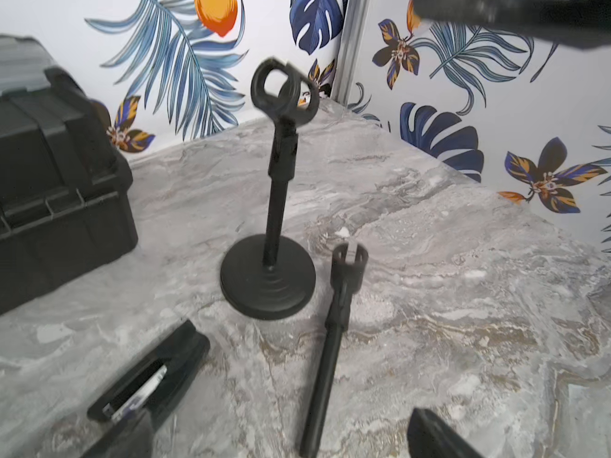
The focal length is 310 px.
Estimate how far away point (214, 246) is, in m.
0.405
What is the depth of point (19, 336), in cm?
30.1
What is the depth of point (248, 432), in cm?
27.0
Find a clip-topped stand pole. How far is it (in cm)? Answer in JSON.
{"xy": [269, 276], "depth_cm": 35.5}
